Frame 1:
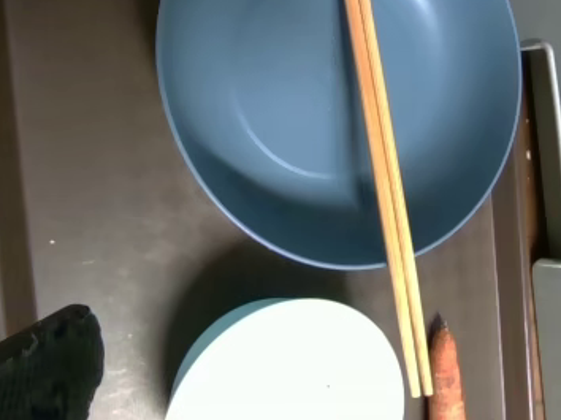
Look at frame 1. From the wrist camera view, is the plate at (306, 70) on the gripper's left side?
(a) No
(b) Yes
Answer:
b
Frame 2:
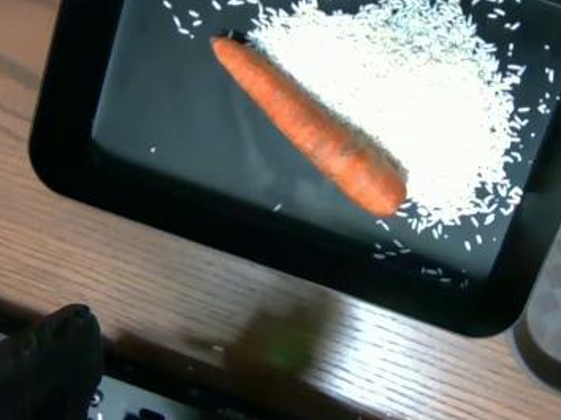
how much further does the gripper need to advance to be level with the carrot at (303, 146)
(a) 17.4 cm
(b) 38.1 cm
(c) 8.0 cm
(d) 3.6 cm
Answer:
a
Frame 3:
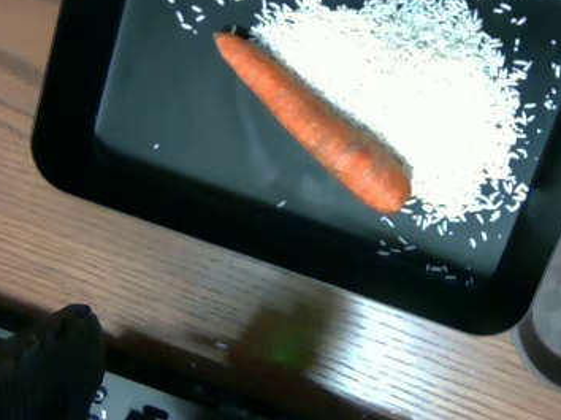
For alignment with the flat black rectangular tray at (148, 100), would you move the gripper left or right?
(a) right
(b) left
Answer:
b
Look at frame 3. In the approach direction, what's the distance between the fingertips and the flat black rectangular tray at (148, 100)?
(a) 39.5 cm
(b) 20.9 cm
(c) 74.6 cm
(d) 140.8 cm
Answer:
b
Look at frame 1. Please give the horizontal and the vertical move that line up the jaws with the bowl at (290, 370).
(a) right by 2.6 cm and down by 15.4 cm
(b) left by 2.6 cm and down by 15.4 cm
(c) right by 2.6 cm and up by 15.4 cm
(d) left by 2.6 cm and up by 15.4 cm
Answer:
b
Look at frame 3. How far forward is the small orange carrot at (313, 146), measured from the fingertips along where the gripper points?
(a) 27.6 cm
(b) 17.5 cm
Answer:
b
